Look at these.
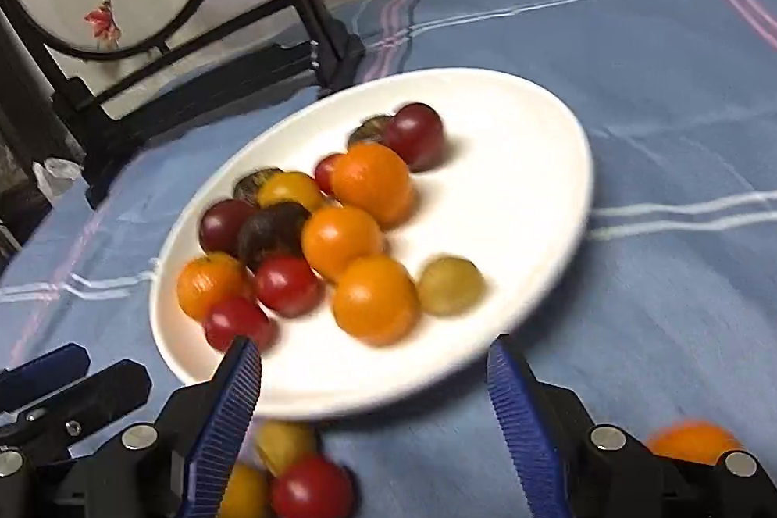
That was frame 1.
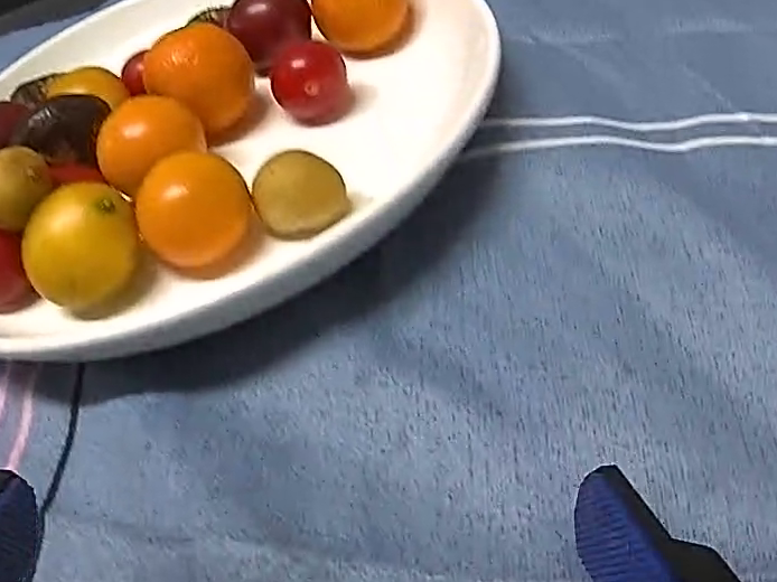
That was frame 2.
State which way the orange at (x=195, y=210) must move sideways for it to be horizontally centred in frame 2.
right

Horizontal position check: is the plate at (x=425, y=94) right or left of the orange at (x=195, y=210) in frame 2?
right

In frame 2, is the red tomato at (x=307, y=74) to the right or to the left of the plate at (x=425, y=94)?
left

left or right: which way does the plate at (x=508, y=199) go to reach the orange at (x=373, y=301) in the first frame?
left

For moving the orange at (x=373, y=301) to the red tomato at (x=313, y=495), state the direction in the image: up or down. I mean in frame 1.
down

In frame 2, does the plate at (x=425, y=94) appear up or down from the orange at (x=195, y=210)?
up

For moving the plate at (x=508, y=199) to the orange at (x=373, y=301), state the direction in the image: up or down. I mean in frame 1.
down

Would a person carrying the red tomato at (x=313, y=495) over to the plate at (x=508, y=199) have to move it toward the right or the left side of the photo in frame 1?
right

